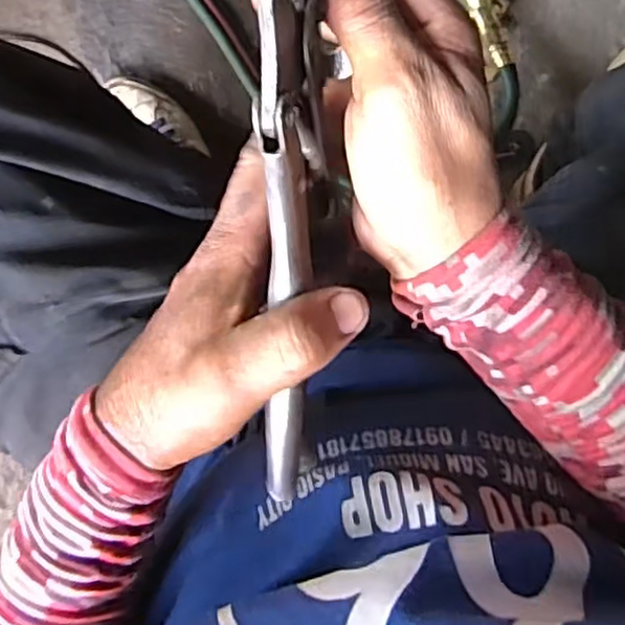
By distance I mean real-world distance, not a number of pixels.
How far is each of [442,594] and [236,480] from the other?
117 mm

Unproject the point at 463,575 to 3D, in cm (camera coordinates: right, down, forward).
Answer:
(5.1, 8.8, 26.8)

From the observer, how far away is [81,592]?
30.5cm

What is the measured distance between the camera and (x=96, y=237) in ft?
1.298

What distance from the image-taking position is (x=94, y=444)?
0.285 m

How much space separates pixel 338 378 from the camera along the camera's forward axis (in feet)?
1.373

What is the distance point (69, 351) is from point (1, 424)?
67 mm

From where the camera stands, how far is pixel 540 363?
0.889 feet

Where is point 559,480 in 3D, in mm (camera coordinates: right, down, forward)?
(105, 68, 326)

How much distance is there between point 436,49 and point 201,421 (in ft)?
0.517

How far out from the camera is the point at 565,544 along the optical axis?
0.288m

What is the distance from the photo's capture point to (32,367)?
1.330 feet

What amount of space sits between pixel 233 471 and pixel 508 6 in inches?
24.66

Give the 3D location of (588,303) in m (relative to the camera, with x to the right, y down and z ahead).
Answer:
(0.099, -0.005, 0.265)

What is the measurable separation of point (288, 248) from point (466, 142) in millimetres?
72

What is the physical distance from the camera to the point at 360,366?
1.403ft

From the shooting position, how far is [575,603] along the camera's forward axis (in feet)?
0.901

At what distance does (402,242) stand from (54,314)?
0.221 metres
